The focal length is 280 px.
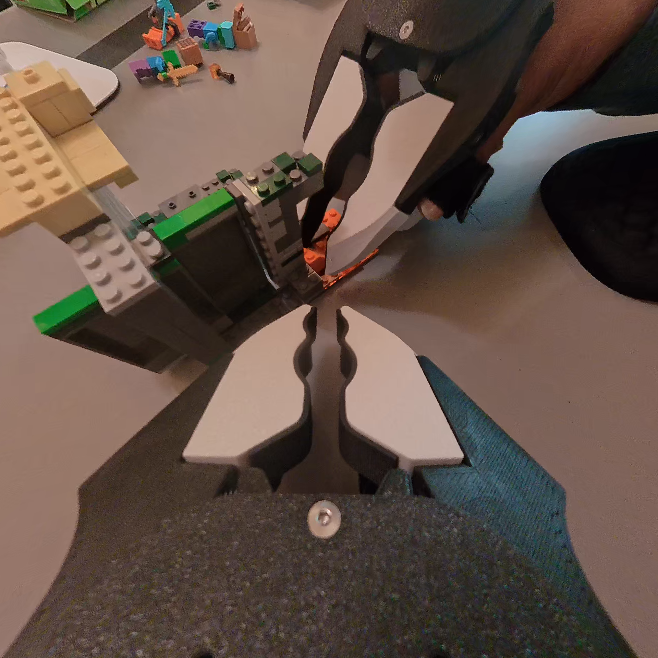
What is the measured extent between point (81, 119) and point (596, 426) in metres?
0.272

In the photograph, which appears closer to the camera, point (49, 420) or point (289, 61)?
point (49, 420)

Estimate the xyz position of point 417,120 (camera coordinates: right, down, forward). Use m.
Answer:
(0.037, -0.086, 0.114)

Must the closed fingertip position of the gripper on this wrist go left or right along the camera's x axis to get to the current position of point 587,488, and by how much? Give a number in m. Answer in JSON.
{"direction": "right", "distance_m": 0.129}

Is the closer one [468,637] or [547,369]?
[468,637]

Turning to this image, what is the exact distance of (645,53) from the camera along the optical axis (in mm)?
121

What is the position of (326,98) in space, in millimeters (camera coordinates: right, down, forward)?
(-1, -117, 141)

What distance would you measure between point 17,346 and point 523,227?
1.109 ft

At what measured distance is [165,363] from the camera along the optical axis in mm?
146

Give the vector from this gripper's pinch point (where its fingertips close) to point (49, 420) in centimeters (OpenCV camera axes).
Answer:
(-15.2, 6.0, 0.8)

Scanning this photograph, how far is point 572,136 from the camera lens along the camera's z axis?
22.8 cm

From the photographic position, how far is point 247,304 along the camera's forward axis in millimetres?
166

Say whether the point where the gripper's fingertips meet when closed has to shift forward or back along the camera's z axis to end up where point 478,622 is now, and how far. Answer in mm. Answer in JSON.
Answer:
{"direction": "back", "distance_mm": 105}

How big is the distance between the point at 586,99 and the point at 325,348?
186mm

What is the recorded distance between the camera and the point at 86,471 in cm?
14.2

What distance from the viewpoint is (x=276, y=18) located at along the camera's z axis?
0.989 ft

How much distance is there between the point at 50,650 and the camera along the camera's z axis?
36 mm

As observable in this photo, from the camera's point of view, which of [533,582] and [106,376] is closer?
[533,582]

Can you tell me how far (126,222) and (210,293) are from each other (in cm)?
4.4

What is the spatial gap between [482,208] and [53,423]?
0.303 m

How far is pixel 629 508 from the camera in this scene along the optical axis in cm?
13.4

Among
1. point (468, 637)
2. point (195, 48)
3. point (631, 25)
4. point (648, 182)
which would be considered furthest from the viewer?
point (195, 48)

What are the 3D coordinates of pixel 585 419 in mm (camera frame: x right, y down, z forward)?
(138, 49, 149)

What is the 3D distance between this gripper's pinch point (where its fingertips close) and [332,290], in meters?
0.040

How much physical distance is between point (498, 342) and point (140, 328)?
0.181 meters

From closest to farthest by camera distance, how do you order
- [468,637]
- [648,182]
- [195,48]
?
[468,637]
[648,182]
[195,48]

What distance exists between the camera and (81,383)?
0.522 feet
